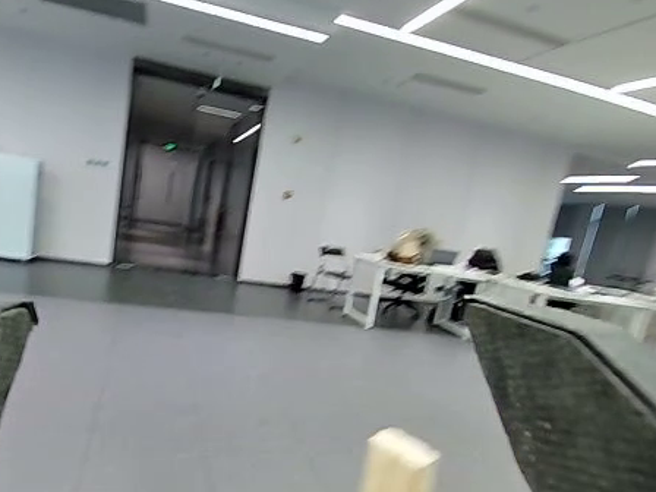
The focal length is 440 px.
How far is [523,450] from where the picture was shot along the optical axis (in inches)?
3.10

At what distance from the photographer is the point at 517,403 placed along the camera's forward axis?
0.264 feet

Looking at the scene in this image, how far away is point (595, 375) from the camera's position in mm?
64

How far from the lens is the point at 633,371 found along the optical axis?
0.200ft

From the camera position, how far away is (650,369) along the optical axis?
62 millimetres
